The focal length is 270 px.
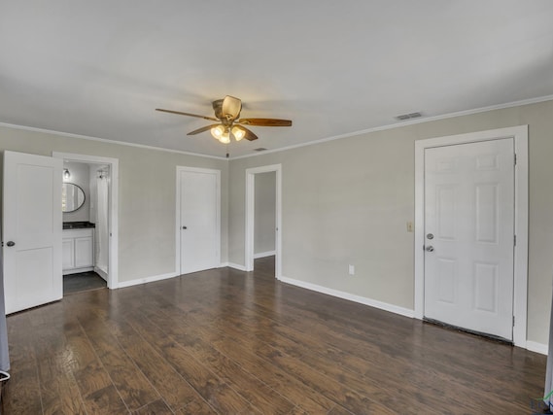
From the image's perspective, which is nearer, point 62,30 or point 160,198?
point 62,30

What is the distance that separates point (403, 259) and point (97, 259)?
5714mm

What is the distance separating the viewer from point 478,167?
2.88m

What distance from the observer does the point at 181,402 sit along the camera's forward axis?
2002 millimetres

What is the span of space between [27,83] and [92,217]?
4.32m

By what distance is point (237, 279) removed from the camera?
16.8 ft

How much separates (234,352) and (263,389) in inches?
23.9

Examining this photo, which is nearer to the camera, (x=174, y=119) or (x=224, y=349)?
(x=224, y=349)

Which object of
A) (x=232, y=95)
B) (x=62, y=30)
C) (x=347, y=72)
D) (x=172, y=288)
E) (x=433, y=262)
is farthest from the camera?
(x=172, y=288)

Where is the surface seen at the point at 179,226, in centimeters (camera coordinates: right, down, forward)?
(-187, 38, 539)

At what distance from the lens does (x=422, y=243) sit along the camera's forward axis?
10.8 ft

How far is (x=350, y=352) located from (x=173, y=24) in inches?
116

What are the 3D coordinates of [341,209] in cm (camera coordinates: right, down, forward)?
(99, 3, 409)

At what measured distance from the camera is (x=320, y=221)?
14.4 feet

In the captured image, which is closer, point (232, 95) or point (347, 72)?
point (347, 72)

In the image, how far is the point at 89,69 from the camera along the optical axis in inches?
84.2

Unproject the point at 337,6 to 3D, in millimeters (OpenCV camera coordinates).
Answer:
(319, -1040, 1405)

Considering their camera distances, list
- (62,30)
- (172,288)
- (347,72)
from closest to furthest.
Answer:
(62,30)
(347,72)
(172,288)

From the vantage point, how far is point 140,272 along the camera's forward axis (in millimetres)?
4907

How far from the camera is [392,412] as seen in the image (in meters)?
1.85

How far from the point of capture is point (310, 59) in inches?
76.7

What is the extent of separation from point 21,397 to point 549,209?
4676 mm

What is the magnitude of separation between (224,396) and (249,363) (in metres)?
0.43
